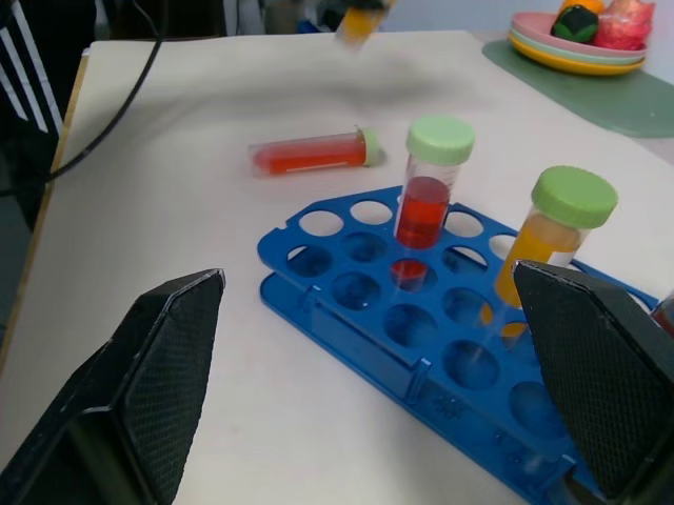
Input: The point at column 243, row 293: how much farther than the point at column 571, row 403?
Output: 8.0 inches
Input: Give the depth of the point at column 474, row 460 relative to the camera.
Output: 8.1 inches
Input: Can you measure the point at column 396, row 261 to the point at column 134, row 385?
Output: 7.9 inches
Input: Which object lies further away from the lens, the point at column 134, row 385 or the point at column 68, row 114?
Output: the point at column 68, row 114
